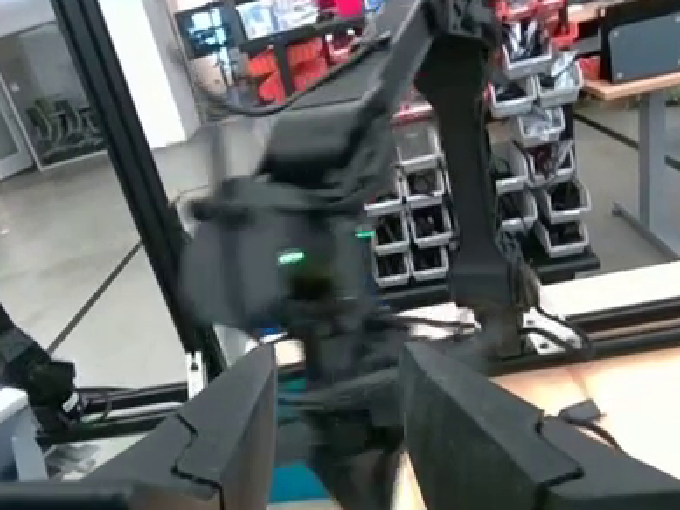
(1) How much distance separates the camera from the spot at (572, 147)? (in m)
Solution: 2.26m
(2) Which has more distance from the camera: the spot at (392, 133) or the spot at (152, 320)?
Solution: The spot at (152, 320)
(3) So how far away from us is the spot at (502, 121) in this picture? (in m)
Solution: 2.31m
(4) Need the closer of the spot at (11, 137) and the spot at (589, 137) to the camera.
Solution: The spot at (589, 137)
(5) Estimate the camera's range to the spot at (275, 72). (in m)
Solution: 2.63m
